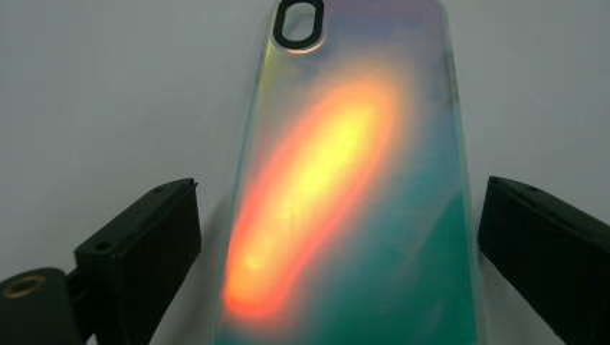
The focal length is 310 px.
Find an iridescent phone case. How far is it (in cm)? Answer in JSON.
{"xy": [348, 269], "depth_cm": 8.3}
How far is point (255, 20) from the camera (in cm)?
14.5
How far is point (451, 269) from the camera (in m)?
0.08
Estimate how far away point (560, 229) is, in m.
0.07
